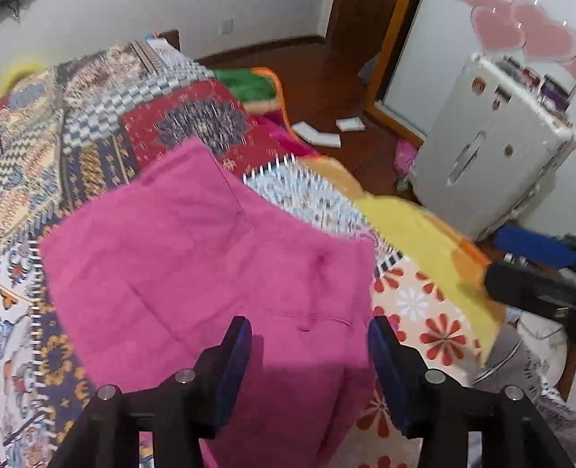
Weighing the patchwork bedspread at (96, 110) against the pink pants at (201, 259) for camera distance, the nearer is the pink pants.
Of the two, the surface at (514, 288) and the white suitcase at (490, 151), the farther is the white suitcase at (490, 151).
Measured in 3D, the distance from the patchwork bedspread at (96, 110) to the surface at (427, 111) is 120.0 centimetres.
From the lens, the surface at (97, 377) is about 10.4 centimetres away.
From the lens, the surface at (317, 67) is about 159.7 centimetres away.
